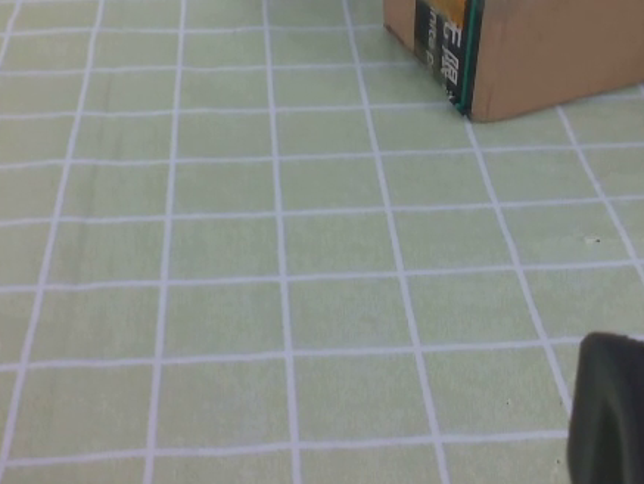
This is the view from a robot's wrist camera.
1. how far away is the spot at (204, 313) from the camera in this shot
Maybe 35.4 cm.
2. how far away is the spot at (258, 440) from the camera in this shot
Maybe 31.0 cm.
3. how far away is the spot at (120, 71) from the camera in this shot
Maybe 48.3 cm.
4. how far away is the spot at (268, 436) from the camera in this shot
Maybe 31.2 cm.
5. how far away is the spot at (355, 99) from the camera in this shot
Maybe 46.5 cm.
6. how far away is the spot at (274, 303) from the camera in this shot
Maybe 35.8 cm.
